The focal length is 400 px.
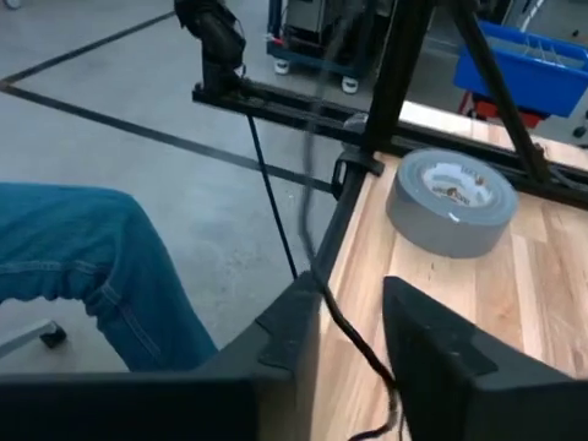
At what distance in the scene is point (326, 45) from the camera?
8.068ft

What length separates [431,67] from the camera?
280.3 centimetres

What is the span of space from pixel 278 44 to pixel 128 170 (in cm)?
125.6

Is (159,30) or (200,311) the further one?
(159,30)

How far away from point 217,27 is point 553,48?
1915 mm

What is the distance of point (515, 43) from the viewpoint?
69.73 inches

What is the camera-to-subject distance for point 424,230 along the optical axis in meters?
0.407

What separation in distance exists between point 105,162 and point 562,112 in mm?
1988

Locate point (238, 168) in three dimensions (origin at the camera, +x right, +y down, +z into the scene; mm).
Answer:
(-240, -226, 1743)

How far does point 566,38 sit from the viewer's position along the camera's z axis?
3734mm

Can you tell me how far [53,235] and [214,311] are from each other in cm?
72.8

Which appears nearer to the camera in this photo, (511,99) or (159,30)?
(511,99)

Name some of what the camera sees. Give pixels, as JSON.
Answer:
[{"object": "cord", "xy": [343, 321]}]

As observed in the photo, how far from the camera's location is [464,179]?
46.0 cm

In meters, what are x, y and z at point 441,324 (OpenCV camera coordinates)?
(0.028, 0.020, 0.074)

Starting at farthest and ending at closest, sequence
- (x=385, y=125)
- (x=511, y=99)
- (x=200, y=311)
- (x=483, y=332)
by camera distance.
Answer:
(x=200, y=311), (x=385, y=125), (x=511, y=99), (x=483, y=332)

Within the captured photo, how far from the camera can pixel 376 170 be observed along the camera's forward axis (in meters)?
0.506

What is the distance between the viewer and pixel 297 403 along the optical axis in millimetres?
63
